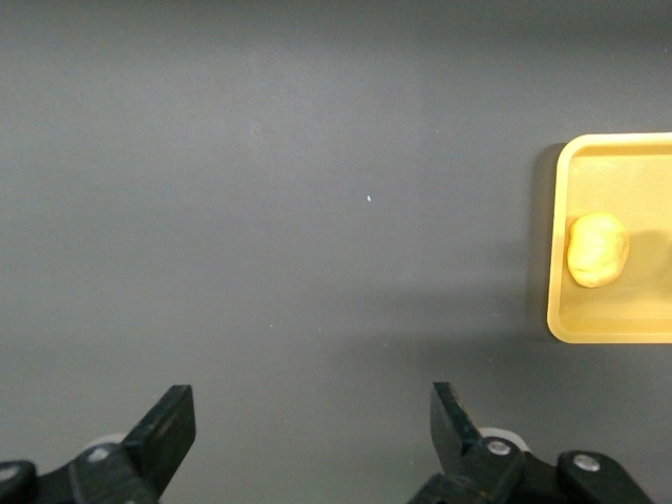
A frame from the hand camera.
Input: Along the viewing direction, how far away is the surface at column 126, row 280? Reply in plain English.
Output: Measured from the camera, the surface at column 126, row 280 is 0.568 m away.
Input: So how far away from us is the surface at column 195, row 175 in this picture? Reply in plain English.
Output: The depth of the surface at column 195, row 175 is 0.541 m.
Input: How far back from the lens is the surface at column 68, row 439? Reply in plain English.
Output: The estimated depth of the surface at column 68, row 439 from the camera is 0.612 m.
